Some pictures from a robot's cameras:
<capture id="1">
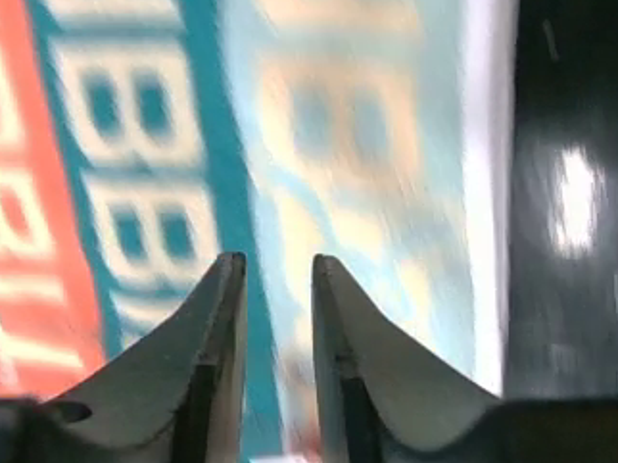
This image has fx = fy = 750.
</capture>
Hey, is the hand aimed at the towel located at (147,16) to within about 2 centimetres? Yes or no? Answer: no
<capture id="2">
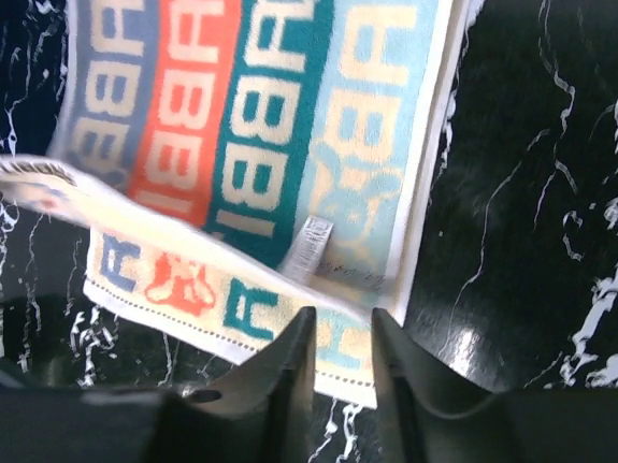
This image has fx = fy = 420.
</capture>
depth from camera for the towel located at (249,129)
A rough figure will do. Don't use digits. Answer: twenty-five centimetres
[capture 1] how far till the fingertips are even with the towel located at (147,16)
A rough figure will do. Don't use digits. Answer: eight centimetres
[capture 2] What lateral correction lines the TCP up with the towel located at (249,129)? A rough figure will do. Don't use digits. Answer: six centimetres left
